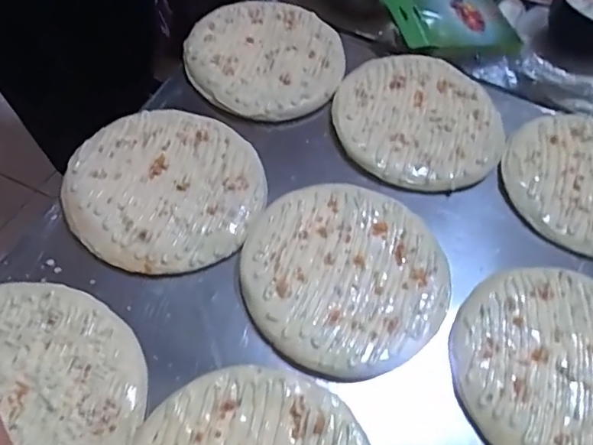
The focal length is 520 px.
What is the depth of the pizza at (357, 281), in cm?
51.3
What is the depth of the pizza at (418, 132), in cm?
62.6
